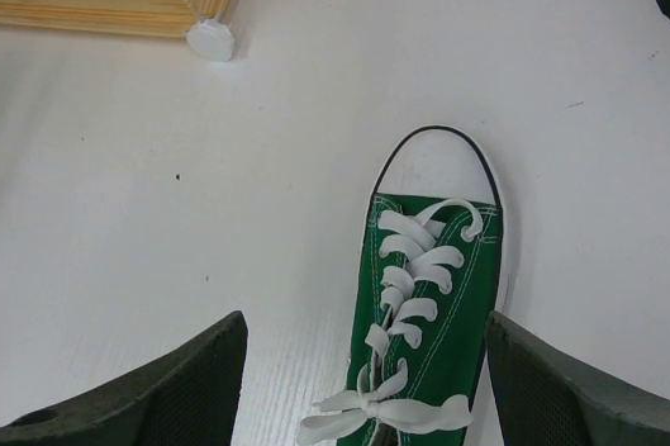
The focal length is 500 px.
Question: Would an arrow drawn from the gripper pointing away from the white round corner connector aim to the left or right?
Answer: right

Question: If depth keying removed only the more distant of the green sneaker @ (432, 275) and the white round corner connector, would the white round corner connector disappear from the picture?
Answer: yes

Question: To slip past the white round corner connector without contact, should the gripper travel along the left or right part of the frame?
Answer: right

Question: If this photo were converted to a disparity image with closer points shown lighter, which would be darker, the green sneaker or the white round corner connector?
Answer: the white round corner connector

